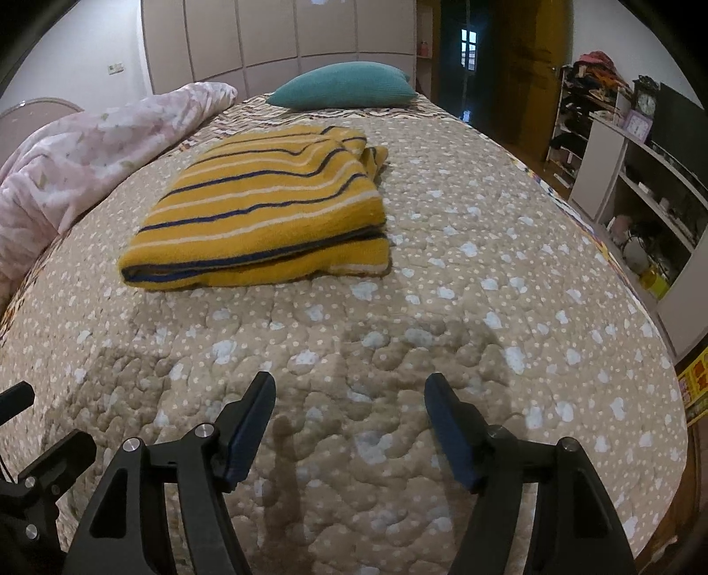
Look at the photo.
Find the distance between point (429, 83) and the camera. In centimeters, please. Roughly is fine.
194 cm
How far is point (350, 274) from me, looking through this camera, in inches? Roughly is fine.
7 in
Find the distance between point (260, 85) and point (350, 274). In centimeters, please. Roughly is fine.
227 cm
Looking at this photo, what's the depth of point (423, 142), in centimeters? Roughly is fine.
36 cm
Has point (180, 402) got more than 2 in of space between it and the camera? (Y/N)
Y
